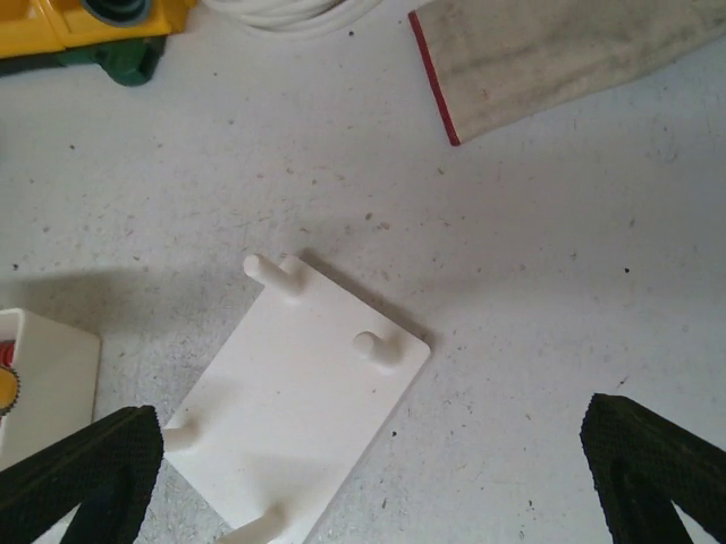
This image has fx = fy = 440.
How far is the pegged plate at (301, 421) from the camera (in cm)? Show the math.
Actual size ≈ 15.9 cm
Edges: (207, 501), (348, 291)
Size in pixels = √((348 - 207)² + (501 - 291)²) = 253 px
Depth = focal length · actual size / size in pixels = 440 · 15.9 / 253 = 27.7 cm
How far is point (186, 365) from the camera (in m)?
0.321
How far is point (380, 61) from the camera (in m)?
0.353
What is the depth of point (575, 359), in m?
0.258
